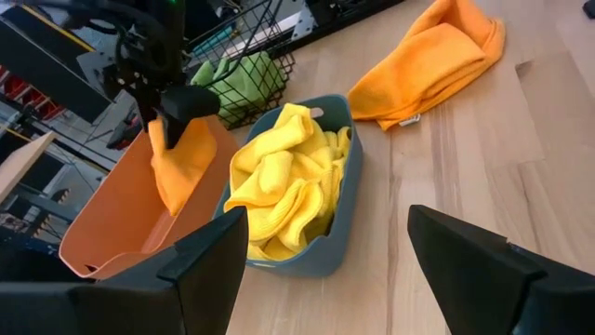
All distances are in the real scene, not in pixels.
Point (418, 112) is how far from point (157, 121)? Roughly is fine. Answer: 35 cm.
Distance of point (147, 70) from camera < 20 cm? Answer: No.
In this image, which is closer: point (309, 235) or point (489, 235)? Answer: Point (489, 235).
